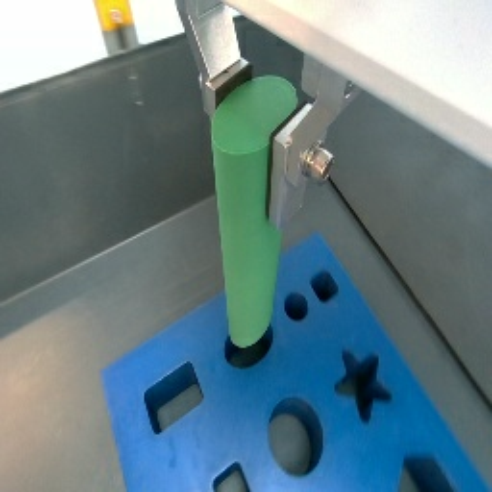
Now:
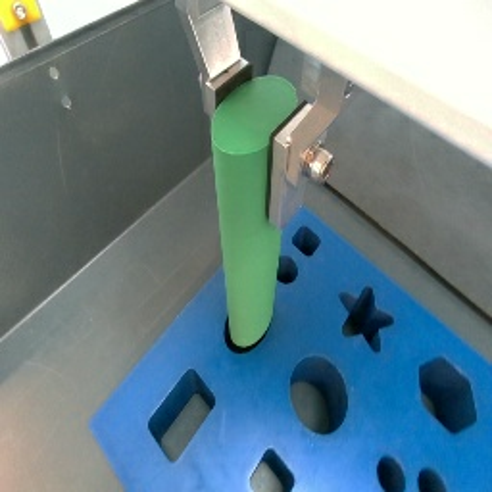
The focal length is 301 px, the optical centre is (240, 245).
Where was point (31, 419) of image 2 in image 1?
[67, 348]
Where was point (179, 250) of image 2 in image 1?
[212, 251]
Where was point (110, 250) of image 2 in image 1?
[155, 231]
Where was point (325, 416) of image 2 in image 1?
[306, 458]
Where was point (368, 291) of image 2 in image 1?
[373, 359]
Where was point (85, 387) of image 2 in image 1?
[110, 339]
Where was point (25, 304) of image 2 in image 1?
[82, 253]
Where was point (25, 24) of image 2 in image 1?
[118, 27]
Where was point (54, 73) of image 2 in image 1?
[134, 74]
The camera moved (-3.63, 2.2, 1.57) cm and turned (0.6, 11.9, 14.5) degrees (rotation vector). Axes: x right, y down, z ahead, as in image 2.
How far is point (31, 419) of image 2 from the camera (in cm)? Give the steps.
In image 1: (67, 348)
Lens distortion: small, but non-square pixels can throw off triangulation
Depth by eye ≈ 25.1 cm
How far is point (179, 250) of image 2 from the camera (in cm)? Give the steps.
In image 1: (212, 251)
Lens distortion: small
With the camera's turn undone = (212, 251) rotated by (-0.6, -11.9, -14.5) degrees = (150, 270)
Disparity in x = 150 - 179 = -29 px
Pixels from centre = 150 - 240 = -90 px
Depth = (focal length × move right - pixels from centre × move ahead) / disparity = (301 × (-3.63) - (-90) × 1.57) / (-29) = (-1092.63 - (-141.3)) / (-29) = -951.33 / (-29) = 32.8 cm
